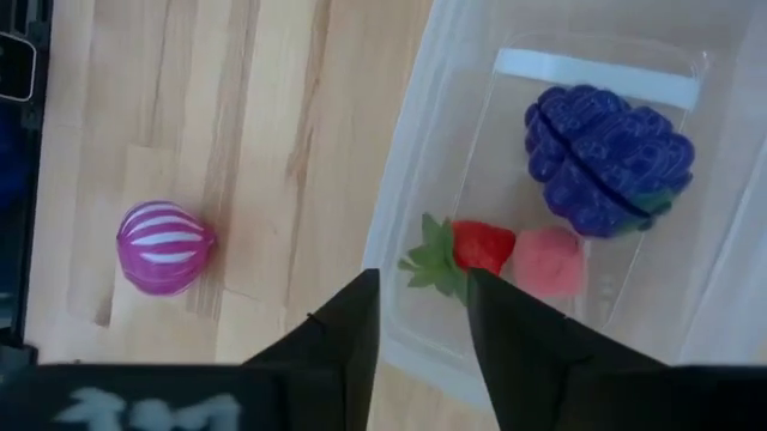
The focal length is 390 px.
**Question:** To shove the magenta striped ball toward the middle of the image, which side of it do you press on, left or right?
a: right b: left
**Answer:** b

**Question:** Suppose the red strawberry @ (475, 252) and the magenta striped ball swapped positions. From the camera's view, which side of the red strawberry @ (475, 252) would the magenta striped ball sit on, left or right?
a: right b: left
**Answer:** a

